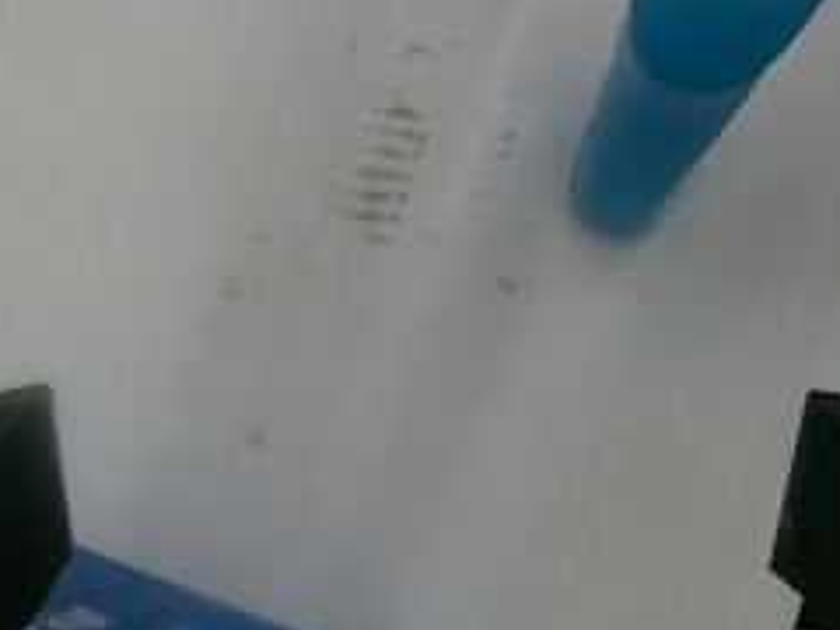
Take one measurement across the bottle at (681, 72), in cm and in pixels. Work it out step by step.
True span ≈ 4.3 cm
Endpoints: (625, 29), (732, 112)
Span in the image = √((732 - 625)² + (112 - 29)²) = 135 px
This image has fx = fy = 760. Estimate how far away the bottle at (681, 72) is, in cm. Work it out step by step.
Depth = focal length · true span / span in the image = 760 · 4.3 / 135 = 24.2 cm
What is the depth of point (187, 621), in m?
0.324
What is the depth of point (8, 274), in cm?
40.9
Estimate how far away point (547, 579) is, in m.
0.346
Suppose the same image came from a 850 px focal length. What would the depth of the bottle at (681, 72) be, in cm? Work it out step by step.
Depth = focal length · true span / span in the image = 850 · 4.3 / 135 = 27.1 cm
